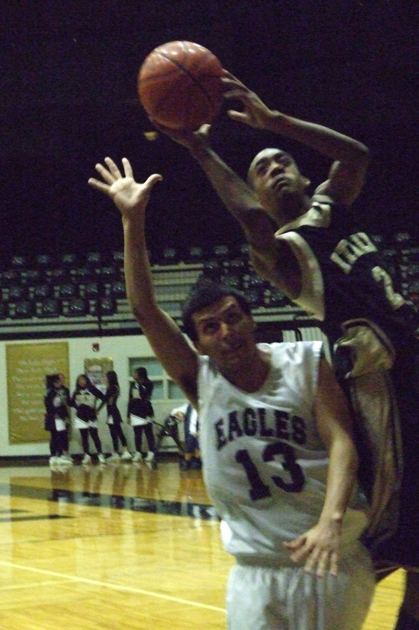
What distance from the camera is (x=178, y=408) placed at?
1511cm

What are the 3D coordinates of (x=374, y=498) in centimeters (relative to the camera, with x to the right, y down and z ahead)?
(44, 49, 258)

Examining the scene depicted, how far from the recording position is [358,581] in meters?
2.31

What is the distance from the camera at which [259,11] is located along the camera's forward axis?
44.7 ft

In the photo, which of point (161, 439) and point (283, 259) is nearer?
point (283, 259)

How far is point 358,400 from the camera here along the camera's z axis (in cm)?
266

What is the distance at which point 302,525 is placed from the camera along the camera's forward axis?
7.54 feet

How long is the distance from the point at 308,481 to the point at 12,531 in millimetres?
5987

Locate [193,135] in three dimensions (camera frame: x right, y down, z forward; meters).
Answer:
(-0.05, -0.53, 2.87)

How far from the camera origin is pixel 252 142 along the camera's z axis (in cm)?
1675

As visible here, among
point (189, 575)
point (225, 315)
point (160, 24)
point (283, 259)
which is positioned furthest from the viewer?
point (160, 24)

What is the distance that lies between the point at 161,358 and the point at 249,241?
53 cm

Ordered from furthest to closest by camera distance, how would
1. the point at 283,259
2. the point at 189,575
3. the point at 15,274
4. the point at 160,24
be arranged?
1. the point at 15,274
2. the point at 160,24
3. the point at 189,575
4. the point at 283,259

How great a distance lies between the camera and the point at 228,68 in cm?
1382

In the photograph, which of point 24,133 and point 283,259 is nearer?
point 283,259

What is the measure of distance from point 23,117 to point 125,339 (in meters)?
3.95

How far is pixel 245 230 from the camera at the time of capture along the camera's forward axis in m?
2.69

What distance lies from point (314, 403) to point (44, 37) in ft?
41.7

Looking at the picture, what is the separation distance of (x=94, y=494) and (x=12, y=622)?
5.73m

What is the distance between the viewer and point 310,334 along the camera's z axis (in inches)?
575

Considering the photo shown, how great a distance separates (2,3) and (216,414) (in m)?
12.7

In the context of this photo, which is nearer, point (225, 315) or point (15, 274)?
point (225, 315)

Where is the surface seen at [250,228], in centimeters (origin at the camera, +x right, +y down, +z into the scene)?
(11, -24, 268)
